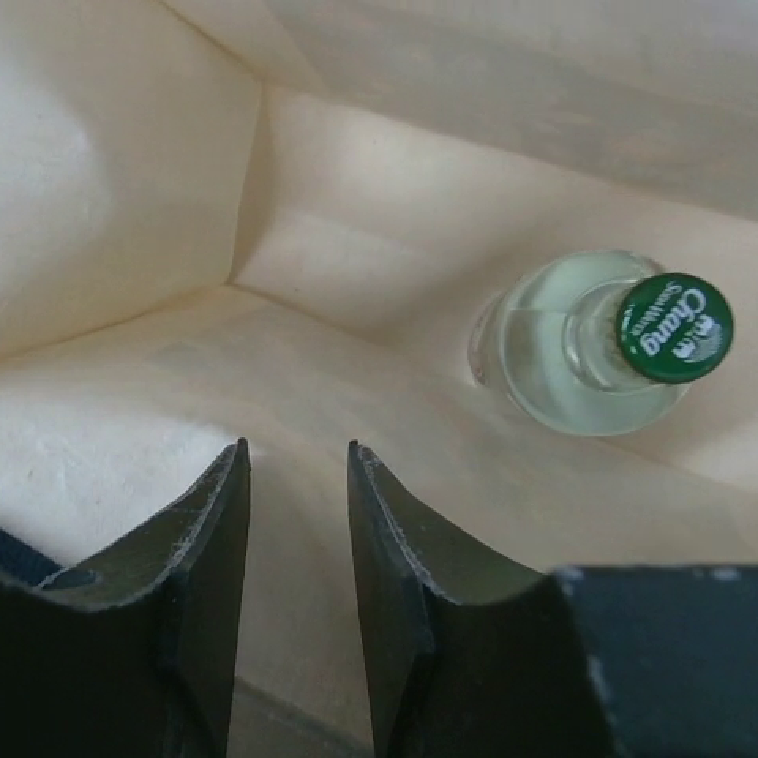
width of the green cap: 0.03 metres.
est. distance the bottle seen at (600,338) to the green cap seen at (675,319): 0.02 metres.
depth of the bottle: 0.16 metres.
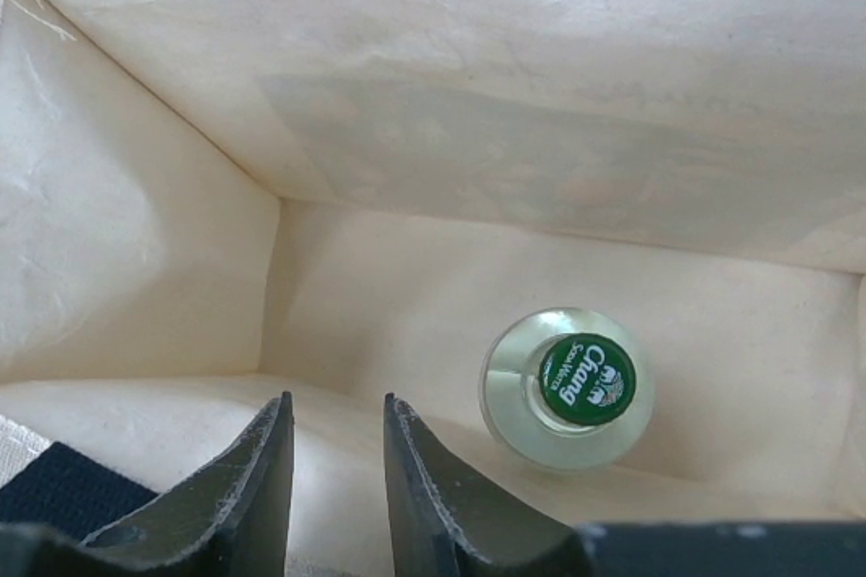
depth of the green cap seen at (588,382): 0.18 metres.
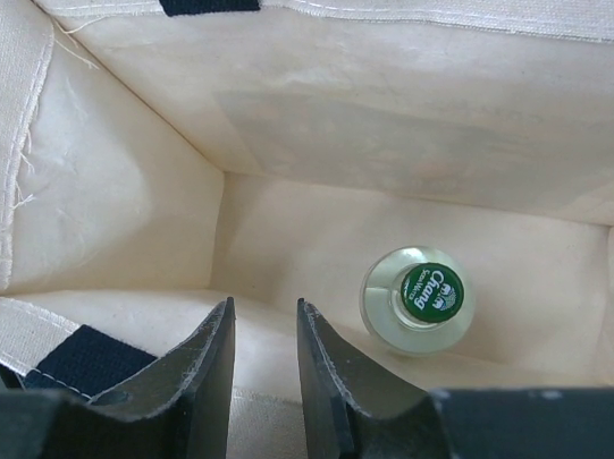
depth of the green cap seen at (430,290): 0.20 metres.
